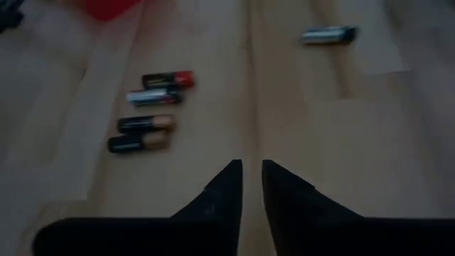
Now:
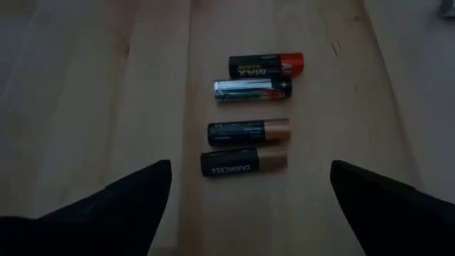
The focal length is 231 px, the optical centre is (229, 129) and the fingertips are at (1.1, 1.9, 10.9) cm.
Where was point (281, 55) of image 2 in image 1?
[176, 72]
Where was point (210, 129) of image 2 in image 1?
[119, 122]
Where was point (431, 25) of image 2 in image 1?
[294, 49]
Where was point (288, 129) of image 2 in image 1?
[169, 120]
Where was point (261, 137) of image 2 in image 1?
[151, 127]
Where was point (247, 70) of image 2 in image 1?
[154, 83]
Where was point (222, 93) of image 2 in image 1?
[133, 99]
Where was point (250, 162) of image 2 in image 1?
[139, 142]
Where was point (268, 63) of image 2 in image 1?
[168, 78]
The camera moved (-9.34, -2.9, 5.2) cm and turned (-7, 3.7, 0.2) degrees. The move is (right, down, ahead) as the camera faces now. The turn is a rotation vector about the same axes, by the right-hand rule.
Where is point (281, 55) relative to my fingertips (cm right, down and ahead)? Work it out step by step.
Same point in image 1: (176, 72)
Lens distortion: small
Without the rotation = (176, 72) rotated by (7, -3.7, -0.2) degrees = (157, 40)
Shift in x = 157 - 281 = -124 px
Pixels from centre = 157 - 229 = -72 px
Depth = (focal length × move right - pixels from centre × move ahead) / shift = (231 × (-9.34) - (-72) × 5.2) / (-124) = (-2157.54 - (-374.4)) / (-124) = -1783.14 / (-124) = 14.4 cm
Right of the camera = (x - centre x) × depth / focal length = (281 - 229) × 14.4 / 231 = 3.2 cm
Down from the camera = (y - centre y) × depth / focal length = (55 - 129) × 14.4 / 231 = -4.6 cm
Offset = (right, down, depth) - fingertips = (3.2, -4.6, 14.4) - (1.1, 1.9, 10.9) = (2.1, -6.5, 3.5) cm
Is that point where the fingertips would close? no
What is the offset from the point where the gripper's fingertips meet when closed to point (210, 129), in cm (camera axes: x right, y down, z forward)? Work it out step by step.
Same point in image 1: (119, 122)
Lens distortion: small
Without the rotation = (119, 122) rotated by (7, -3.7, -0.2) degrees = (99, 93)
Shift in x = 99 - 210 = -111 px
Pixels from centre = 99 - 229 = -130 px
Depth = (focal length × move right - pixels from centre × move ahead) / shift = (231 × (-9.34) - (-130) × 5.2) / (-111) = (-2157.54 - (-676)) / (-111) = -1481.54 / (-111) = 13.3 cm
Right of the camera = (x - centre x) × depth / focal length = (210 - 229) × 13.3 / 231 = -1.1 cm
Down from the camera = (y - centre y) × depth / focal length = (129 - 129) × 13.3 / 231 = 0.0 cm
Offset = (right, down, depth) - fingertips = (-1.1, 0.0, 13.3) - (1.1, 1.9, 10.9) = (-2.2, -1.9, 2.4) cm
Is that point where the fingertips would close? no
